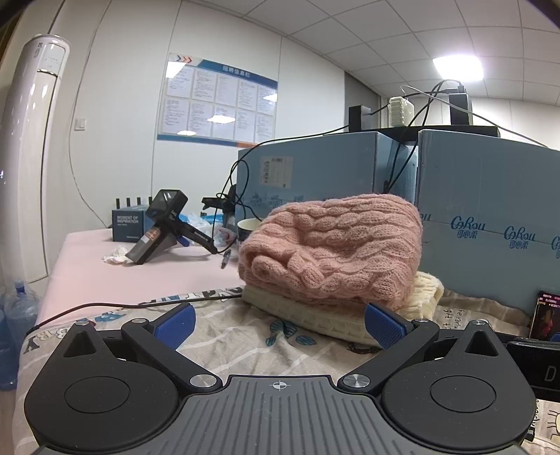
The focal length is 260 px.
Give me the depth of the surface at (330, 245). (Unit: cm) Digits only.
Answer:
29.4
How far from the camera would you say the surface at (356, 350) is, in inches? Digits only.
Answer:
9.6
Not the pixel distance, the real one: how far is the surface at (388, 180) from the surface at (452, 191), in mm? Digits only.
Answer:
129
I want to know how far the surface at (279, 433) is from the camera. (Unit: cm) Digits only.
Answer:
4.3
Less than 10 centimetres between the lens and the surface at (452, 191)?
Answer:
No.
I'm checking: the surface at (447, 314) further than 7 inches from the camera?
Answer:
Yes.
